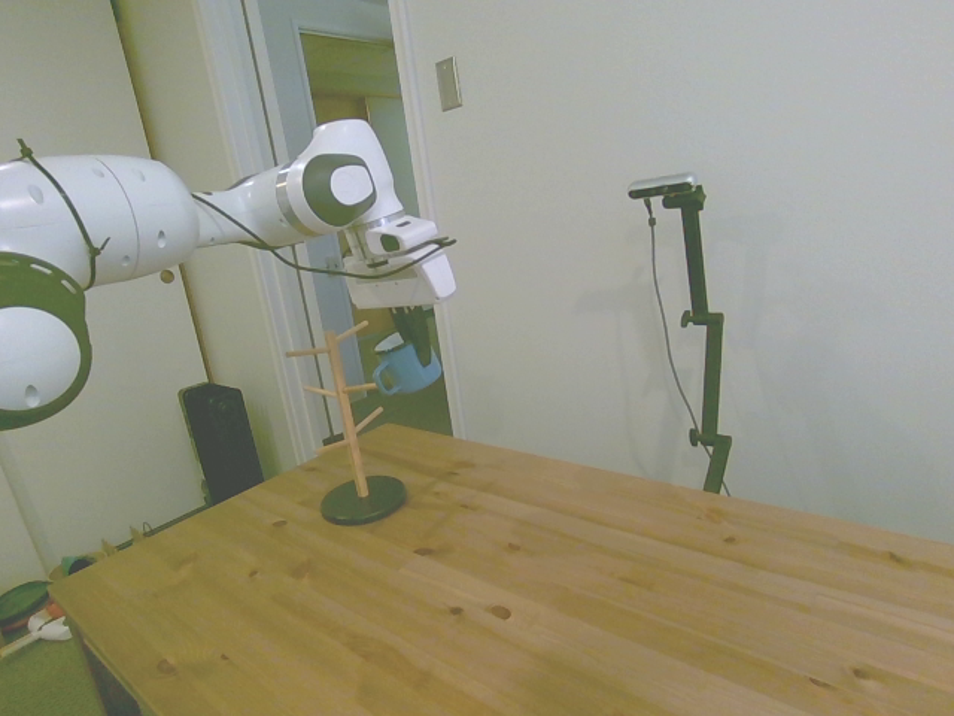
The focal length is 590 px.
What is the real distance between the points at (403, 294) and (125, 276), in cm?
36.2
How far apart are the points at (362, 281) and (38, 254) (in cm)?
45.9
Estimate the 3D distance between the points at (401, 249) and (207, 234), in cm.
22.6
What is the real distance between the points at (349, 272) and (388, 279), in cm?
8.6
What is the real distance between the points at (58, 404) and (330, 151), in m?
0.424
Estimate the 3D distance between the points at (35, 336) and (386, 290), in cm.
48.4
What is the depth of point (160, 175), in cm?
51.5
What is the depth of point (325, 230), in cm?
71.2
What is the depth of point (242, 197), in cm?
72.4
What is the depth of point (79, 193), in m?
0.458
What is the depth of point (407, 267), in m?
0.786
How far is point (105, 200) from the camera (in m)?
0.471
